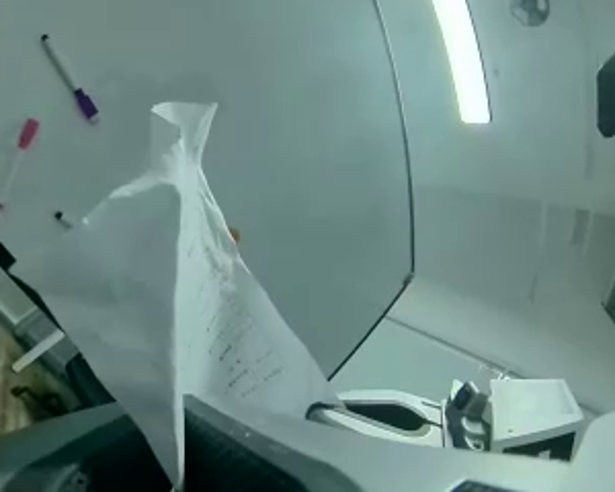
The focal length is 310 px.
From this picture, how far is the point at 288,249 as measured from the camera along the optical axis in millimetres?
631

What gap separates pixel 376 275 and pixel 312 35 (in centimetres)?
66.7

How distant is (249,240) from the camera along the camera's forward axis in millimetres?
542

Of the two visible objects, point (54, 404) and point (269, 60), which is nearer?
point (269, 60)

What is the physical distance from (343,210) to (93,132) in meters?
0.561

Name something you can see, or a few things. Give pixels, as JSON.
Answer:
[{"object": "sheet", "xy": [199, 302]}]

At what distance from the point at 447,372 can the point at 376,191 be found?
2006 mm

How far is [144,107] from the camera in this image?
1.115 feet

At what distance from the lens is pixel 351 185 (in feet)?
2.460

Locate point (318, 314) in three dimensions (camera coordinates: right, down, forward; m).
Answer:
(0.032, 0.169, 0.796)

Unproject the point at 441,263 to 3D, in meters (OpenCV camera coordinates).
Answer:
(1.198, 0.147, 2.942)

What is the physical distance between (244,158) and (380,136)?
0.443 m

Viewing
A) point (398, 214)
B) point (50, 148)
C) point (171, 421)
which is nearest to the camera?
point (171, 421)

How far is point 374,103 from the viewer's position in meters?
0.754

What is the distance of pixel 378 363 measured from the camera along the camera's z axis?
2522 mm

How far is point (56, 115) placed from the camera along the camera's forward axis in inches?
10.07

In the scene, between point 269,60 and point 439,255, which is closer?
point 269,60

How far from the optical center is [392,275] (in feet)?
3.570
